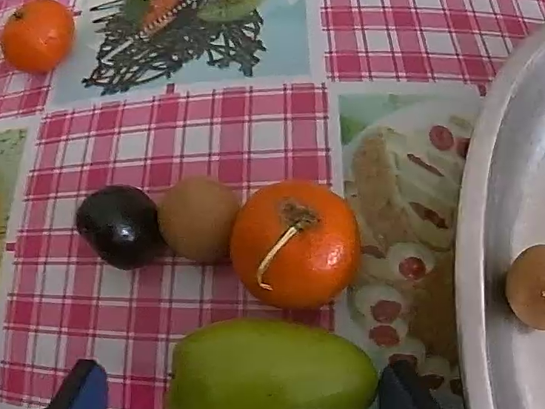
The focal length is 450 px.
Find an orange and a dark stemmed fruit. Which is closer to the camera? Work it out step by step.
Orange: pixel (292, 242), depth ~ 11.5 cm
Dark stemmed fruit: pixel (115, 218), depth ~ 13.7 cm
Compare the depths: 11.5 < 13.7
Answer: orange
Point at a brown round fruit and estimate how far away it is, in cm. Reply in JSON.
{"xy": [543, 282], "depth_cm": 10.8}
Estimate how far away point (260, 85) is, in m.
0.167
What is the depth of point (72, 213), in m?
0.167
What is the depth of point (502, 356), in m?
0.115
